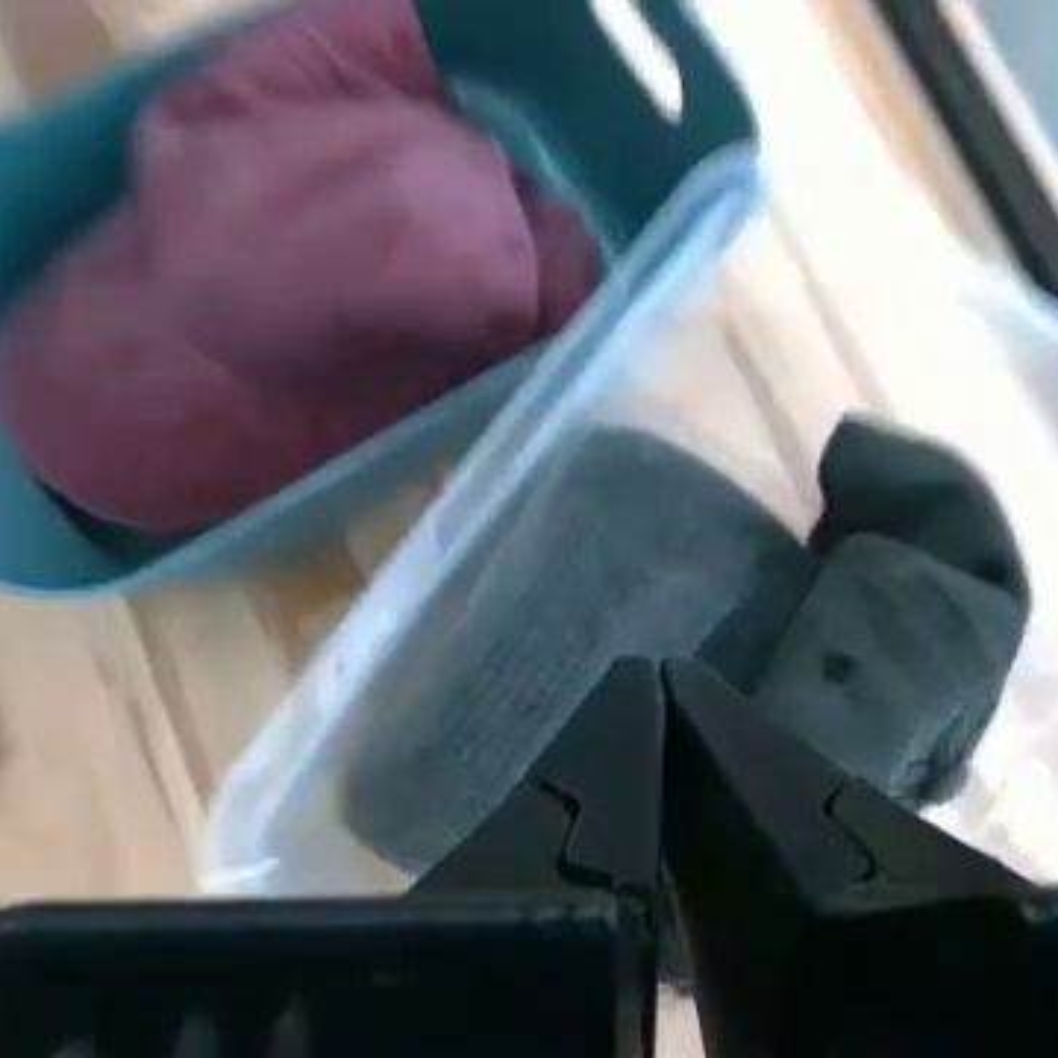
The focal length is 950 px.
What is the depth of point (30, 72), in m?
0.395
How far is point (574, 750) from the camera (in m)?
0.080
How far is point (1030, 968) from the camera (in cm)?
3.6
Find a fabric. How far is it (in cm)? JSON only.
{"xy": [330, 263], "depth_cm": 27.1}
